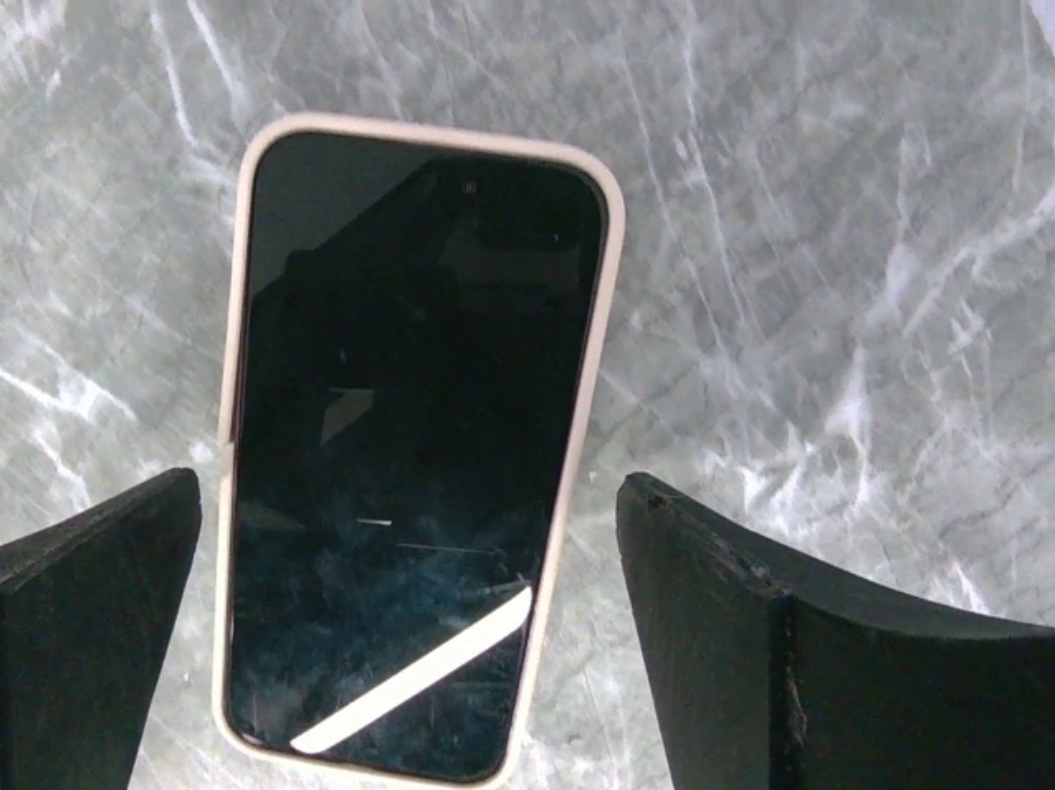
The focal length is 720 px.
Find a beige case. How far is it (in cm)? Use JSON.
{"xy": [311, 123], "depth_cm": 13.6}
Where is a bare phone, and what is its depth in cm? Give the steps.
Pixel: (429, 247)
Endpoints: (222, 427), (572, 477)
Span in the image = sqrt((572 - 222)^2 + (477 - 427)^2) = 354 px
Actual span ≈ 7.5 cm
Depth = focal length * actual span / span in the image = 720 * 7.5 / 354 = 15.3 cm
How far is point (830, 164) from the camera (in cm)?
14.0
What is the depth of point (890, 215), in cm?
14.2
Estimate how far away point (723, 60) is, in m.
0.137
